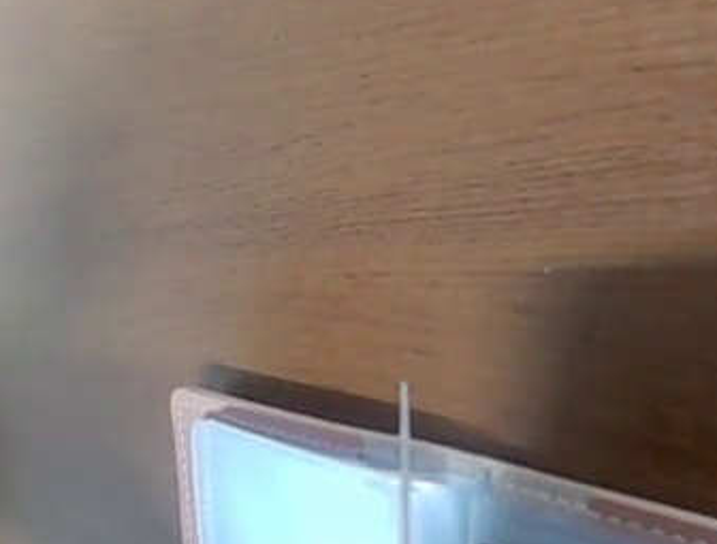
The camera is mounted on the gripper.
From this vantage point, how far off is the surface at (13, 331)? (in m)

Its depth is about 0.283 meters.

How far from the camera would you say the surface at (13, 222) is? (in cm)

That's 28.1 centimeters.

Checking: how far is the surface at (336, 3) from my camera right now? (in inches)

Looks like 5.7 inches.

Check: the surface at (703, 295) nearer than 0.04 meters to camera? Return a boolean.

False

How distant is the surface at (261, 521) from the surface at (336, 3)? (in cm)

It's about 8.9 centimeters.

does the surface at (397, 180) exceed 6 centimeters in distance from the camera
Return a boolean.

True

